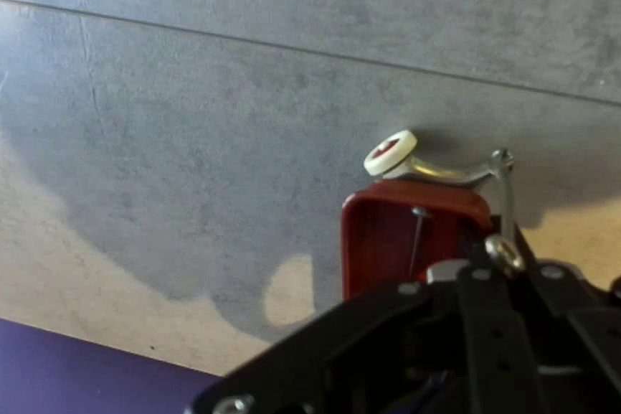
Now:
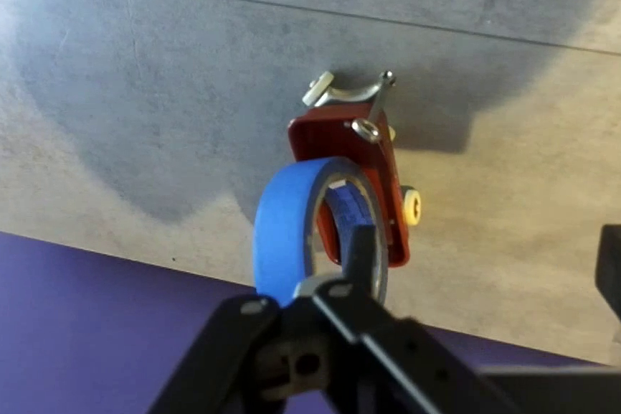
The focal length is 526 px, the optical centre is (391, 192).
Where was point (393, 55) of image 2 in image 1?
[453, 122]
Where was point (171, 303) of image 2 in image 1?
[147, 400]
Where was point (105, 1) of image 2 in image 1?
[52, 36]
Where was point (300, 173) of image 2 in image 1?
moved
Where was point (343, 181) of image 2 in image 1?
hidden
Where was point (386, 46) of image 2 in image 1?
[445, 110]
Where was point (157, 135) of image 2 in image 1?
[127, 207]
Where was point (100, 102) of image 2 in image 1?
[52, 164]
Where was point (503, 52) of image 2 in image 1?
[619, 123]
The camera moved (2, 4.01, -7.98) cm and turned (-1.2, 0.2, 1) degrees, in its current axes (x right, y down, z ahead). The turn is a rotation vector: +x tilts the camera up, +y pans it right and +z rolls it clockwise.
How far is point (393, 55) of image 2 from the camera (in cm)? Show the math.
Same point in image 1: (453, 122)
Lens distortion: small
With the camera's turn undone = (453, 122) rotated by (1.2, -0.2, -1) degrees = (450, 110)
Shift in x = 450 - 393 = 57 px
Pixels from centre = 450 - 391 = 59 px
Depth = (focal length * move right - pixels from centre * move ahead) / shift = (526 * 2 - 59 * (-7.98)) / 57 = (1052 - (-470.82)) / 57 = 1522.82 / 57 = 26.7 cm
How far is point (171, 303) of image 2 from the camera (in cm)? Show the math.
Same point in image 1: (147, 400)
Lens distortion: small
With the camera's turn undone = (147, 400) rotated by (1.2, -0.2, -1) degrees = (150, 392)
Shift in y = 392 - 303 = 89 px
Pixels from centre = 392 - 192 = 200 px
Depth = (focal length * move down - pixels from centre * move ahead) / shift = (526 * 4.01 - 200 * (-7.98)) / 89 = (2109.26 - (-1596)) / 89 = 3705.26 / 89 = 41.6 cm
